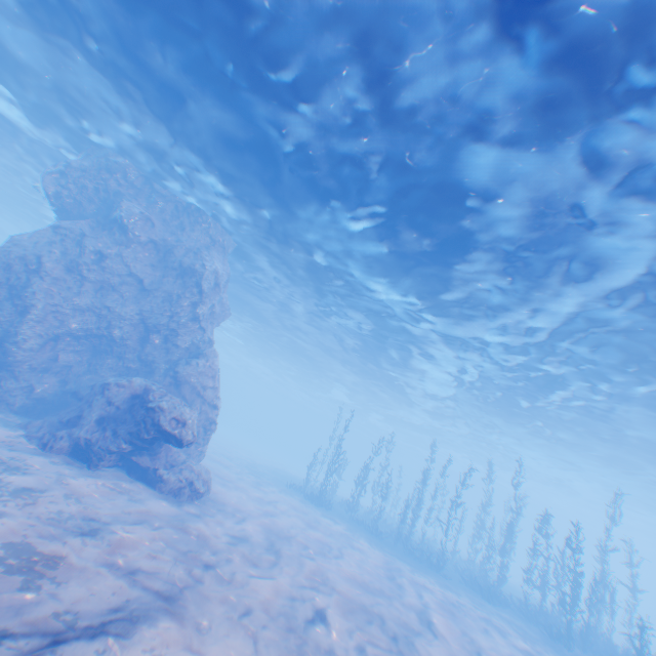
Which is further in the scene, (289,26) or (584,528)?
(584,528)

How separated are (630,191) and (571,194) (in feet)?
4.25

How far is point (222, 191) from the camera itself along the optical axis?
53.8 feet

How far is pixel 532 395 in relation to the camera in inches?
903

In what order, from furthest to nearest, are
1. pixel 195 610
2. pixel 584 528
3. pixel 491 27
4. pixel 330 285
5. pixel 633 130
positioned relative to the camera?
pixel 584 528, pixel 330 285, pixel 633 130, pixel 491 27, pixel 195 610

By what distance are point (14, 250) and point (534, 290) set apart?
2165 centimetres

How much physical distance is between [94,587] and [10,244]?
48.4 feet

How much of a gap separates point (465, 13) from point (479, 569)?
3035 centimetres

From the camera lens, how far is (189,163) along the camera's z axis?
15.5 metres

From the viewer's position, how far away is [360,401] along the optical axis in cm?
5122

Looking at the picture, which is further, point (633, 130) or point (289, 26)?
point (289, 26)

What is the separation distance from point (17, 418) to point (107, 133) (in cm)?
1351

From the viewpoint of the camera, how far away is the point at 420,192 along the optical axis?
11.6 m

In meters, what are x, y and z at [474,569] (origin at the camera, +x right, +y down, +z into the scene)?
(10.88, 17.98, 24.44)

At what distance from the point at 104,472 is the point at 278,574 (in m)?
6.73

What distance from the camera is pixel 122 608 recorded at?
17.5 feet

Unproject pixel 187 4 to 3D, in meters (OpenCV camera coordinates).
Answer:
(-3.94, -9.05, 9.18)

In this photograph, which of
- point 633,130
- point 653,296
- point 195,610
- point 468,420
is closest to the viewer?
point 195,610

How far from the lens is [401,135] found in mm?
10031

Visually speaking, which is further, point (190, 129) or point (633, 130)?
point (190, 129)

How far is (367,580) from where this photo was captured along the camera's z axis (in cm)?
1237

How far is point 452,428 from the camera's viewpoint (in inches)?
1662

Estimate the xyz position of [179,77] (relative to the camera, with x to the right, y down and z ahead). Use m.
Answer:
(-5.16, -8.74, 11.44)
